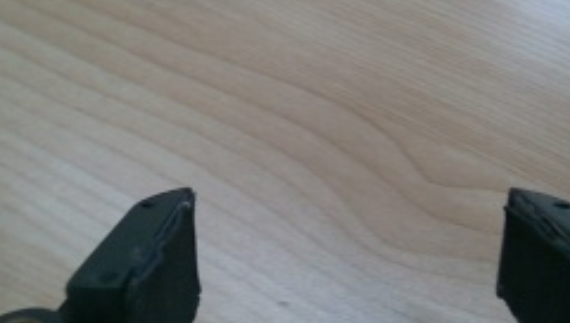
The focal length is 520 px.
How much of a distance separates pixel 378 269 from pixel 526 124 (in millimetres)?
70

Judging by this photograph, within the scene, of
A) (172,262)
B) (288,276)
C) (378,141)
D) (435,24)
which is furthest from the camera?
(435,24)

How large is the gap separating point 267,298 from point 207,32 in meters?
0.099

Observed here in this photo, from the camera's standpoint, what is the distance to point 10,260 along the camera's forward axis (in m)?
0.140

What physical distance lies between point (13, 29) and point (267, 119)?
99 millimetres

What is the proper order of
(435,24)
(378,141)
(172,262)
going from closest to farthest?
(172,262)
(378,141)
(435,24)

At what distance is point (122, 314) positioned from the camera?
0.066 metres

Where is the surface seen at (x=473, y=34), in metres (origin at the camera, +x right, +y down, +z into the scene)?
(0.067, -0.045, 0.184)

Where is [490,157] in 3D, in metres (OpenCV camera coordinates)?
(0.063, -0.001, 0.155)

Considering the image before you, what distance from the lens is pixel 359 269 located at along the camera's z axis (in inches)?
5.37

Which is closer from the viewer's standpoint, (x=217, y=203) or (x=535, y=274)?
(x=535, y=274)

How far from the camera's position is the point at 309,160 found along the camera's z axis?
156 millimetres

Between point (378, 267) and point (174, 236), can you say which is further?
point (378, 267)

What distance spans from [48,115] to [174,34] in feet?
0.165

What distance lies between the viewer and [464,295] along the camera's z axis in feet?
0.432

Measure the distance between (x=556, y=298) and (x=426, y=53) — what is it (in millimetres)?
118

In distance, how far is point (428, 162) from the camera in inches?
6.08

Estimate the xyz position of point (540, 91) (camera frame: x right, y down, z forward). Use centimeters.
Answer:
(8.5, -2.3, 16.9)

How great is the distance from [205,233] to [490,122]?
0.095 m

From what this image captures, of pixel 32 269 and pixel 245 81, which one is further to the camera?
pixel 245 81

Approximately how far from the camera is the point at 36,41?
184 mm

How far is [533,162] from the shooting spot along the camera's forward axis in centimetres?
15.4

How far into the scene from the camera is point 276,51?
0.592ft
